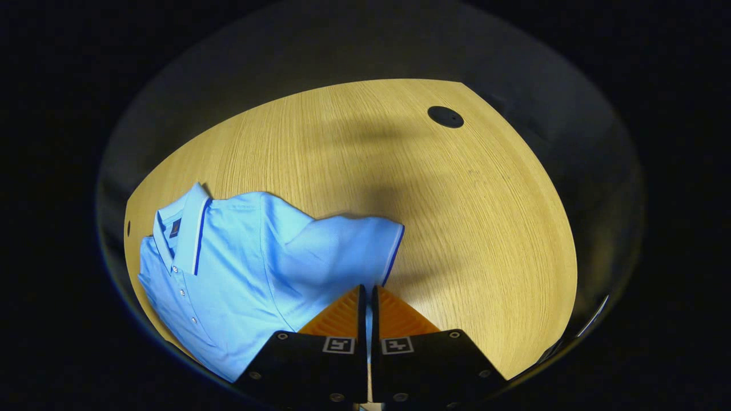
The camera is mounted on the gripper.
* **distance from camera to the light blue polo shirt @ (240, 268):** 5.5 inches.
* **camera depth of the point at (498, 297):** 4.8 inches.
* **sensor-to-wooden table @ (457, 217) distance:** 6.0 inches.
